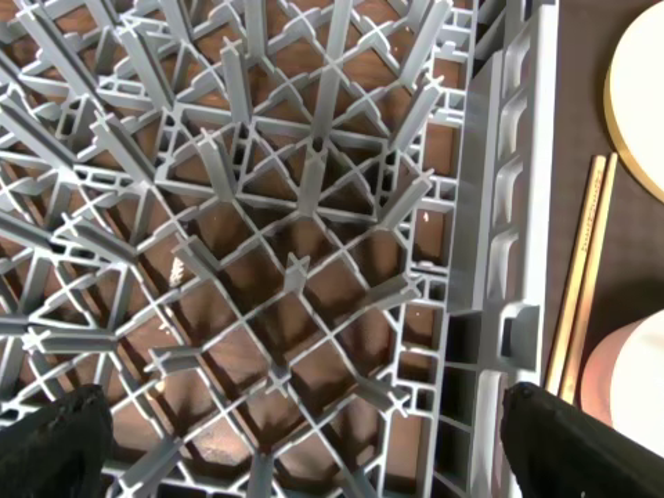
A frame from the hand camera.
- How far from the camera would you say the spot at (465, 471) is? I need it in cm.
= 23.2
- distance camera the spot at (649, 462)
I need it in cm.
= 6.4
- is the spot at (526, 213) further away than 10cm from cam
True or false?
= true
